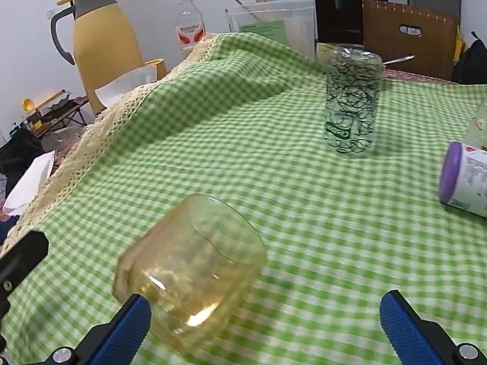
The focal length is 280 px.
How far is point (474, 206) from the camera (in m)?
0.212
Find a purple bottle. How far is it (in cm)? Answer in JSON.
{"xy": [484, 185], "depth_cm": 19.6}
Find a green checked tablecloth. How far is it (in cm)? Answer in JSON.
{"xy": [336, 258], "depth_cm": 22.0}
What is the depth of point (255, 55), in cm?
49.9
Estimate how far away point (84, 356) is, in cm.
6.3
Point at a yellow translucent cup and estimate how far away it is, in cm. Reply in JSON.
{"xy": [192, 270], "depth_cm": 14.8}
